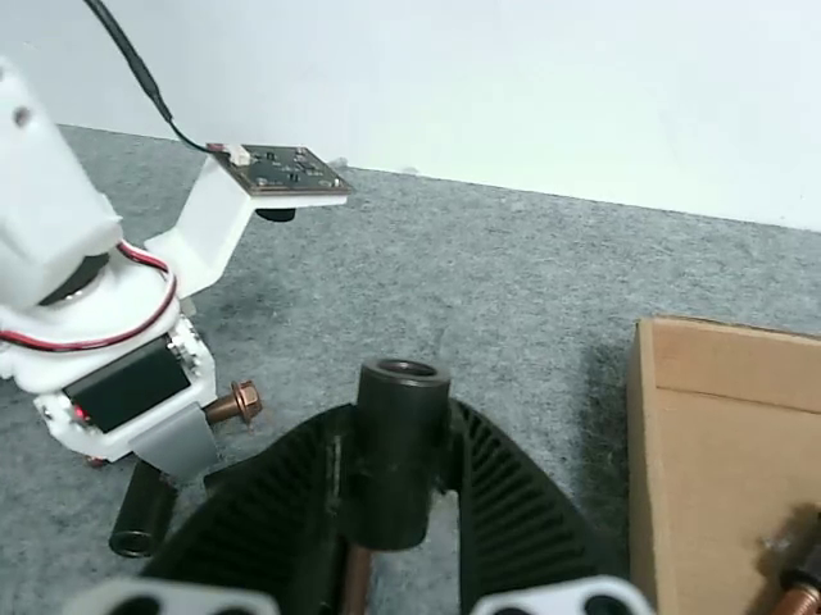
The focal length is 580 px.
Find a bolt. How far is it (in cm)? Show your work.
Position in the image: (244, 402)
Edge pixels: (219, 422), (255, 388)
Apparent size = sqrt((255 - 219)**2 + (422 - 388)**2) = 50 px
Actual size ~ 2.1 cm
Depth = focal length * actual size / apparent size = 580 * 2.1 / 50 = 24.4 cm
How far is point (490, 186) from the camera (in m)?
0.45
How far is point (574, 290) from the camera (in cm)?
34.2
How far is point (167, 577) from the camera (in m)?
0.07
